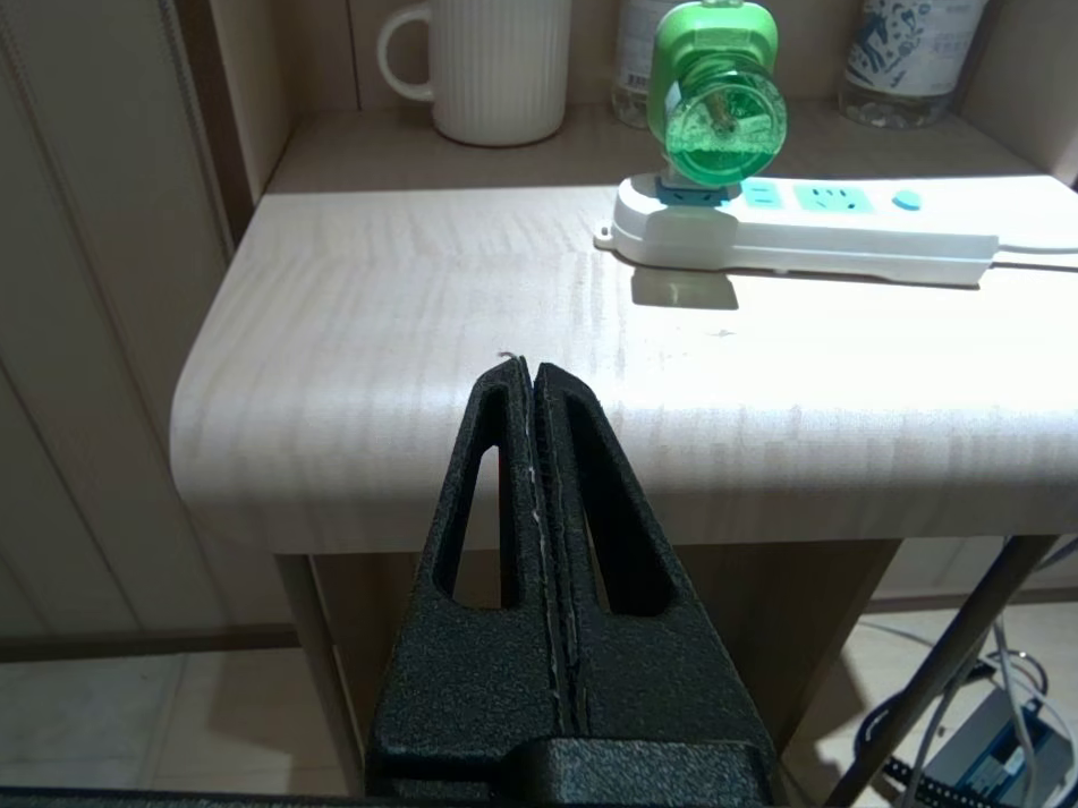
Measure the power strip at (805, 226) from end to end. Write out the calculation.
Physical size: about 16.8 cm
Edge pixels: (613, 214), (998, 239)
Apparent size = sqrt((998 - 613)^2 + (239 - 214)^2) = 386 px
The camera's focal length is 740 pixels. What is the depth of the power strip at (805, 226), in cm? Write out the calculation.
Depth = focal length * physical size / apparent size = 740 * 16.8 / 386 = 32.2 cm
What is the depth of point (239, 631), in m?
1.041
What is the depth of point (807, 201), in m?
0.345
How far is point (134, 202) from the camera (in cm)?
61.9
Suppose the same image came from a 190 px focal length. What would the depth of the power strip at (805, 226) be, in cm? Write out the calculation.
Depth = focal length * physical size / apparent size = 190 * 16.8 / 386 = 8.3 cm
